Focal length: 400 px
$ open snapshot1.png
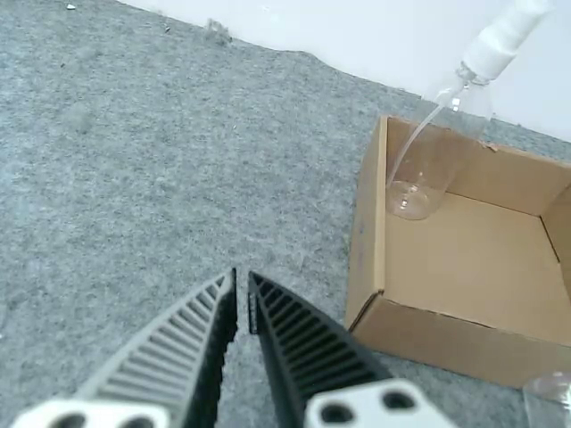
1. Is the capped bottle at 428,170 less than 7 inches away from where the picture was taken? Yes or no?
no
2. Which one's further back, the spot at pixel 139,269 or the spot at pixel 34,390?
the spot at pixel 139,269
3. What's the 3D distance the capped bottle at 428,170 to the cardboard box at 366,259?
4.2 inches
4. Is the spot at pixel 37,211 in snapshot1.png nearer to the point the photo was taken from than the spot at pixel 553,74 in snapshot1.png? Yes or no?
yes
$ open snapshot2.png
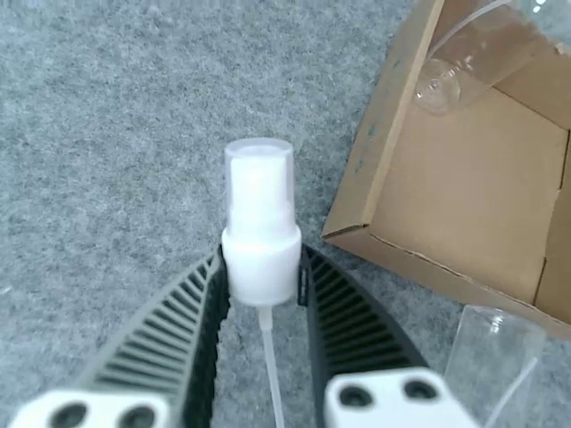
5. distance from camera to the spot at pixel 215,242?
8.4 inches
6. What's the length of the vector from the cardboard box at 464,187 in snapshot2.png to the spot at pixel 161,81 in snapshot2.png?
7.8 inches
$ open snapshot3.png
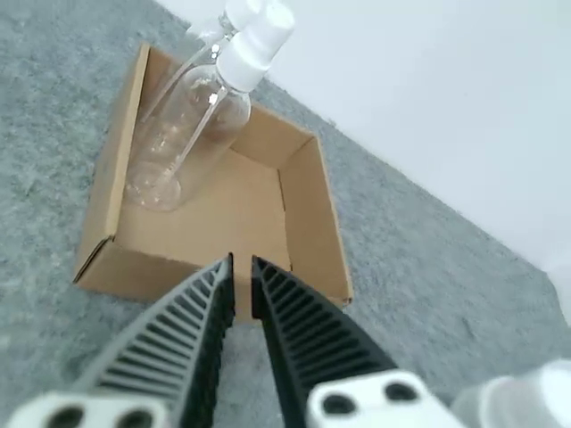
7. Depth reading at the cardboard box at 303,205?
15.3 inches
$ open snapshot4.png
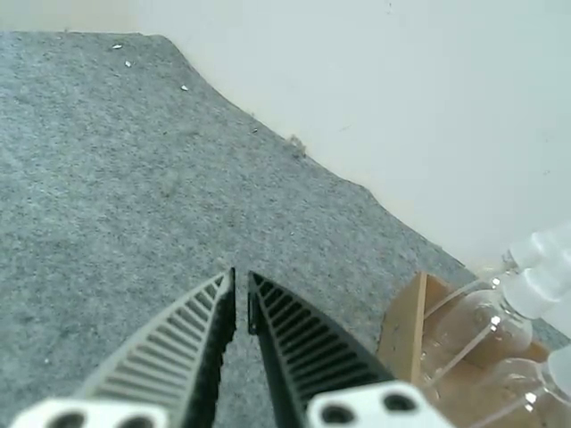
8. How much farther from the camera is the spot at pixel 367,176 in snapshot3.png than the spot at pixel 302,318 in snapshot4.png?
17.8 inches
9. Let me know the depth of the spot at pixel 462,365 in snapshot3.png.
17.5 inches
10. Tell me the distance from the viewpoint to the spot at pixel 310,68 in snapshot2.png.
9.9 inches
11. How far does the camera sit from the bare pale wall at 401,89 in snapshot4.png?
17.8 inches
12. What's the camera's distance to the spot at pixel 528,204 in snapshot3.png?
26.9 inches
